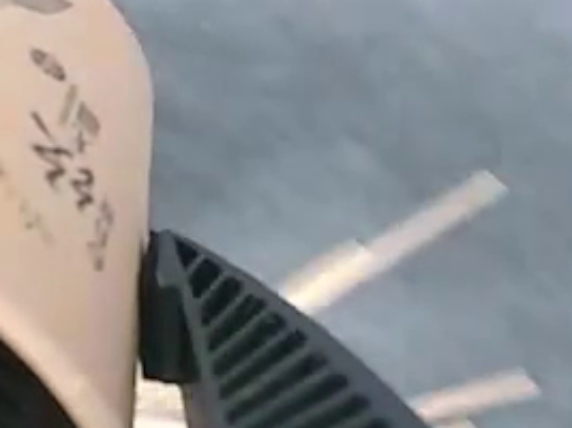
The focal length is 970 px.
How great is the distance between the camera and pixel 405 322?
37.0cm

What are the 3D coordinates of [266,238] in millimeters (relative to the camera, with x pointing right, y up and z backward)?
(-7, -9, -372)

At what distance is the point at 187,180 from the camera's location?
1.231 feet

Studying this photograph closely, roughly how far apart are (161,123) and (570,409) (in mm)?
181

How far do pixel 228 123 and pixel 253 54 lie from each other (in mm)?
32

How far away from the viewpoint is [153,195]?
1.222 ft

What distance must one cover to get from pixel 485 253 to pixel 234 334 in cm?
28.2

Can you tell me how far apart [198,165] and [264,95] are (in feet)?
0.132

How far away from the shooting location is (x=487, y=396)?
36.6 centimetres

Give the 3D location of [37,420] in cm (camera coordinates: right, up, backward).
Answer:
(-2.4, -2.0, -9.6)

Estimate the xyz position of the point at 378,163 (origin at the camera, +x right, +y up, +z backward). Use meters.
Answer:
(0.036, 0.020, -0.386)

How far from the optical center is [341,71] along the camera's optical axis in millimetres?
396

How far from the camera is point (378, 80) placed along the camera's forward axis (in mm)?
396

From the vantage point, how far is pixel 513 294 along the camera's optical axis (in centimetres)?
37.8

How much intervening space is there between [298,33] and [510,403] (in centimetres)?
16.1

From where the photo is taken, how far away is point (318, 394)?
0.337ft

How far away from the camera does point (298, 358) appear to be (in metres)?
0.105

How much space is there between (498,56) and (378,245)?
97 millimetres
